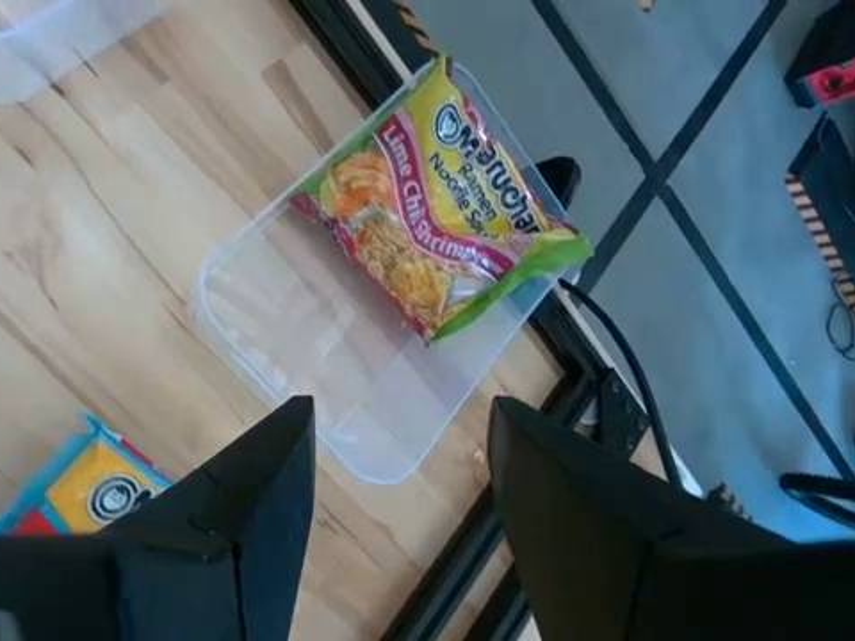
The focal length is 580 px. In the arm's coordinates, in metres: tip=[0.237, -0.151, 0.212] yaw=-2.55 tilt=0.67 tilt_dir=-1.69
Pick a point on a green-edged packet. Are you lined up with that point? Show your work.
Green-edged packet: pixel (442, 212)
Where the gripper would land if it went straight down: (179, 410)
Error right in the picture ≈ 0.122 m
Error up in the picture ≈ 0.107 m
Picture right, in the arm's axes = (cos(yaw), sin(yaw)) = (cos(-2.55), sin(-2.55)) = (-0.830, -0.558)
Picture up, in the arm's axes = (-sin(yaw), cos(yaw)) = (0.558, -0.830)
Move = error right × picture right + error up × picture up = 0.122 × (-0.830, -0.558) + 0.107 × (0.558, -0.830) = (-0.042, -0.157) m
New position = tip + move = (0.237, -0.151) + (-0.042, -0.157) = (0.195, -0.308) m
Length of the move = √((-0.042)² + (-0.157)²) = 0.163 m
Lined up (within 0.02 m)? 0.163 ≥ 0.02, so no
